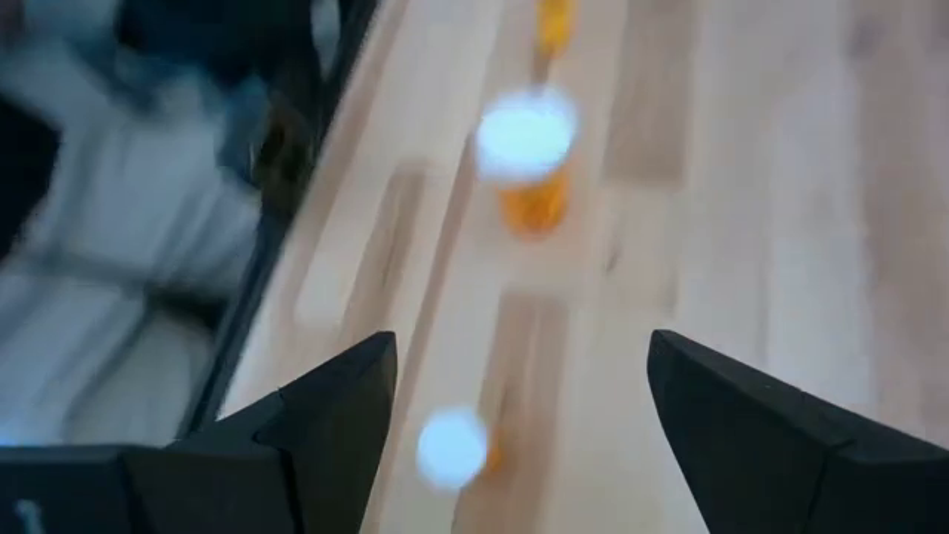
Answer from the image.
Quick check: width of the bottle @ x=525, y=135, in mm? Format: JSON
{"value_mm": 42}
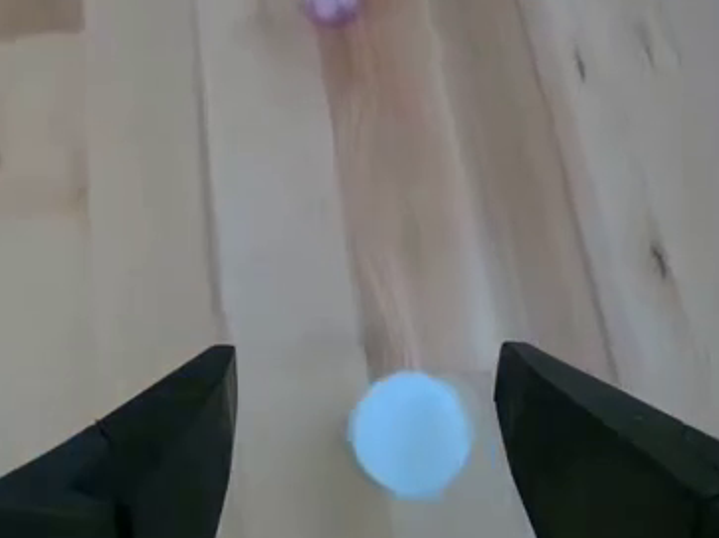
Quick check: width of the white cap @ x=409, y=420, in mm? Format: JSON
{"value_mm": 25}
